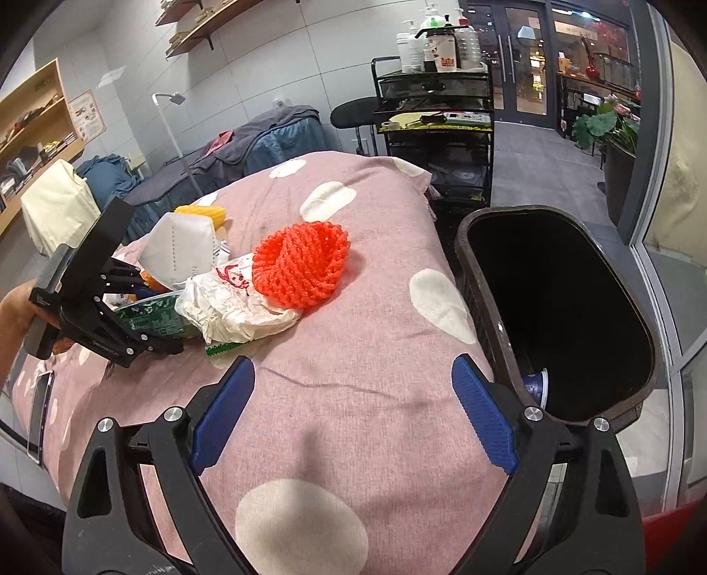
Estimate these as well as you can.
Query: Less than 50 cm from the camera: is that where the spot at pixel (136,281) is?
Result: yes
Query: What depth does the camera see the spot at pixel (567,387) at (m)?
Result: roughly 0.316 m
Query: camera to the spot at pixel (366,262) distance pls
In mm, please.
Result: roughly 222 mm
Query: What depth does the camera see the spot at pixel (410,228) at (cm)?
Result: roughly 25.3 cm
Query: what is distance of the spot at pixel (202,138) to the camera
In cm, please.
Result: roughly 163.2 cm
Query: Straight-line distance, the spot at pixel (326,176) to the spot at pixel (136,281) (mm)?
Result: roughly 278 mm
